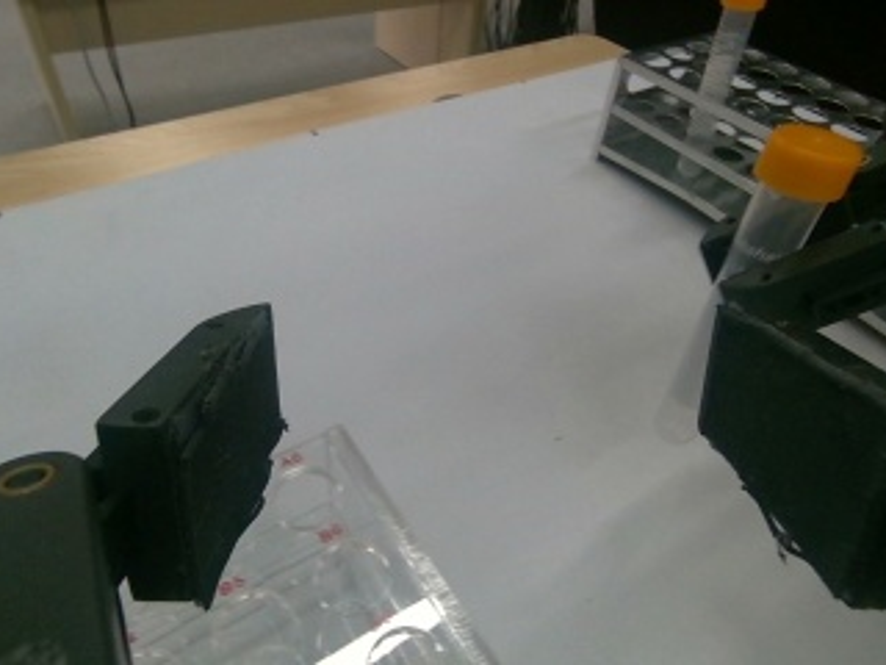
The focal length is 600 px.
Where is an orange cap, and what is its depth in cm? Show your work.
Pixel: (809, 159)
Edges: (766, 142), (848, 183)
Size in pixels = √((848 - 766)² + (183 - 142)²) = 92 px
Actual size ≈ 2.1 cm
Distance = focal length · actual size / size in pixels = 600 · 2.1 / 92 = 13.7 cm
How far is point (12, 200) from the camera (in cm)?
37.8
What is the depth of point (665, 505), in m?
0.241
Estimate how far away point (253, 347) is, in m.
0.084
